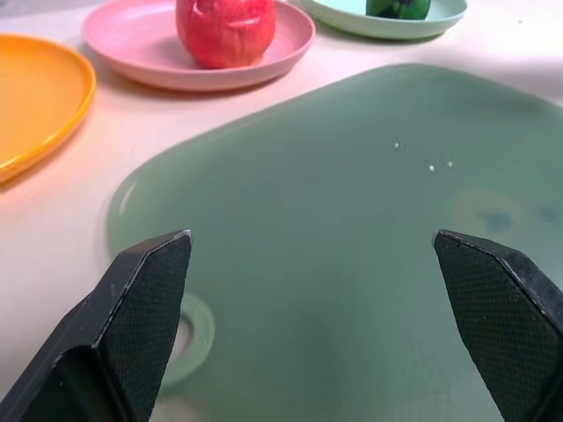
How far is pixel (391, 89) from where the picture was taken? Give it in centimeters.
Around 28.6cm.
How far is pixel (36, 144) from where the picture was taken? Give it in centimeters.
It's roughly 21.3cm from the lens.
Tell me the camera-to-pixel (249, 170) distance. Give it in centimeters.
20.5cm from the camera.
